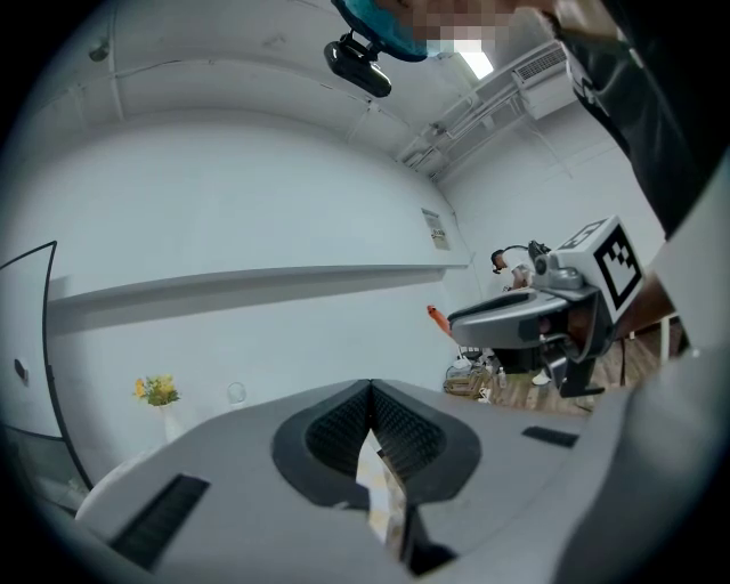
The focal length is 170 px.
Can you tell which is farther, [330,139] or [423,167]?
[423,167]

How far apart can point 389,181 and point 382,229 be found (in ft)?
2.498

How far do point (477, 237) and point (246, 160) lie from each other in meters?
2.800

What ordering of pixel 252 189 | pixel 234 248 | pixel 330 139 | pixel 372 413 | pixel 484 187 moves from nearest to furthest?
1. pixel 372 413
2. pixel 234 248
3. pixel 252 189
4. pixel 330 139
5. pixel 484 187

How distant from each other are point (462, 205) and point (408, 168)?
1.009 metres

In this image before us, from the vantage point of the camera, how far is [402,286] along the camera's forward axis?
61.87 inches

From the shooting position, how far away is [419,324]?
62.15 inches

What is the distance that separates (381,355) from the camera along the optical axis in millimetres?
1267

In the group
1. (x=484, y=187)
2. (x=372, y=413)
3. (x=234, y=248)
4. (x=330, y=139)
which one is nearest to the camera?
(x=372, y=413)

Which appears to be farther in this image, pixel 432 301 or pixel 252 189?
pixel 432 301

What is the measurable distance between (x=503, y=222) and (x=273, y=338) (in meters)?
2.869

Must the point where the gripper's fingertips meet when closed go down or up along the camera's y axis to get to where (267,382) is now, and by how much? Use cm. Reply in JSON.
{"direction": "down", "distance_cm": 45.6}

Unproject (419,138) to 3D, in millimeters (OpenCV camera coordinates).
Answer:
(653, -1923, 1695)

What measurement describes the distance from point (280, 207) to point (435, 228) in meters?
1.814

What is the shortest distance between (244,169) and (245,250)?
624 millimetres

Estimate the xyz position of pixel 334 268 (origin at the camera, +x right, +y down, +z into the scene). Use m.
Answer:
(-0.215, -0.150, 1.121)

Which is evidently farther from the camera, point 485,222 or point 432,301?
point 485,222

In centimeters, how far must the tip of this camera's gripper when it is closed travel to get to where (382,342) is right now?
124.5

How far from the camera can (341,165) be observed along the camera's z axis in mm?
1360

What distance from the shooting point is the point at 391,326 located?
1.390 m

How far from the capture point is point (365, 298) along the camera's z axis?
1.315 meters

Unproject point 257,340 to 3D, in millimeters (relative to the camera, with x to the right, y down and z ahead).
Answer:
(-612, 275, 844)

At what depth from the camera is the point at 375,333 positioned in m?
1.285

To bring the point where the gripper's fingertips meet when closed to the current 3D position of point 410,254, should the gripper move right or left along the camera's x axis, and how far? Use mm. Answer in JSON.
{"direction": "right", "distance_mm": 385}

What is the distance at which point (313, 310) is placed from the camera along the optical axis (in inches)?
42.03

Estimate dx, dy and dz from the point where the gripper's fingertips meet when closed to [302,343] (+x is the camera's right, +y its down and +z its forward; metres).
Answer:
(-0.397, 0.266, 0.870)

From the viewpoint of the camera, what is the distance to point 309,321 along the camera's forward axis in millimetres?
1039
